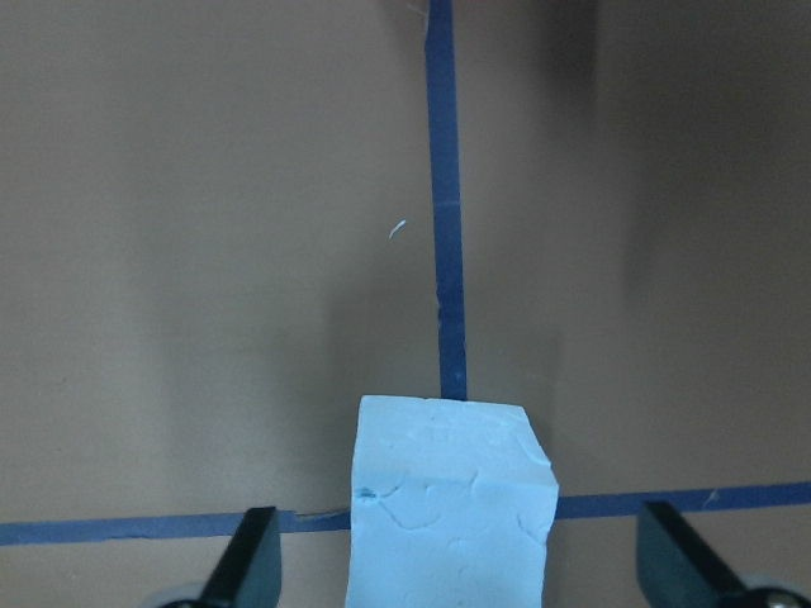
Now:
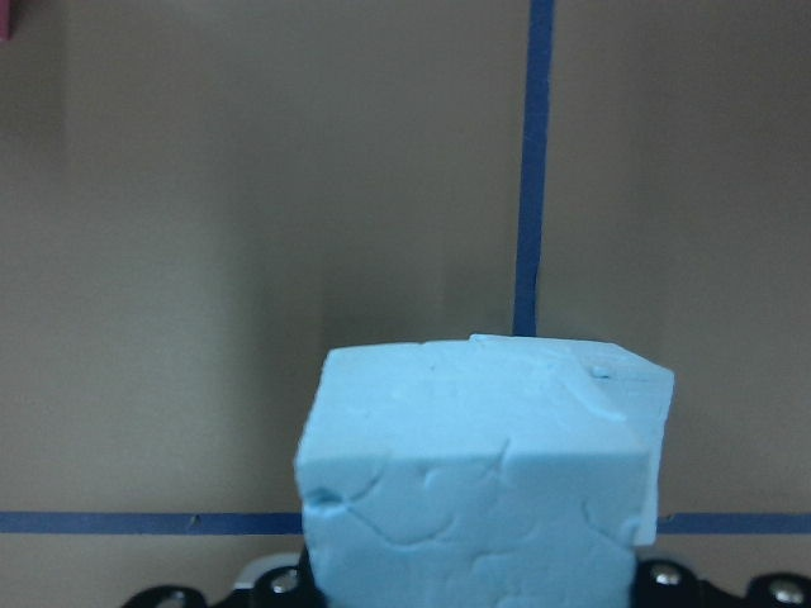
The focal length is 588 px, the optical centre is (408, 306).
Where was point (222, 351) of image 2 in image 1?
[759, 311]
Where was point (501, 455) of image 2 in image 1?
moved
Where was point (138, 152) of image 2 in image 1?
[683, 82]
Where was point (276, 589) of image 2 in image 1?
on the gripper
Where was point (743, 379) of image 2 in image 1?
out of view
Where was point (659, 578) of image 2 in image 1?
on the gripper
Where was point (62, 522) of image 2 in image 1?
[565, 509]
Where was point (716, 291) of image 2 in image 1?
out of view
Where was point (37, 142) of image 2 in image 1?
[563, 77]
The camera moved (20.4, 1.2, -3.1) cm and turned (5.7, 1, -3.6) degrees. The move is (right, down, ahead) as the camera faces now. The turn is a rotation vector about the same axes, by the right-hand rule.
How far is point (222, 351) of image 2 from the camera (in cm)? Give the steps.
In image 1: (759, 311)
Lens distortion: small
With the camera's turn undone = (759, 311) rotated by (-5.7, -1, 3.6) degrees = (745, 391)
Shift in x = 745 - 222 = 523 px
Pixels from centre = 745 - 408 = 337 px
Depth = (focal length * move right - pixels from centre * move ahead) / shift = (588 * 20.4 - 337 * (-3.1)) / 523 = (11995.2 - (-1044.7)) / 523 = 13039.9 / 523 = 24.9 cm
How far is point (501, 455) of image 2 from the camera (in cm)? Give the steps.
In image 1: it moved, so can't triangulate
Depth ~ 10.7 cm
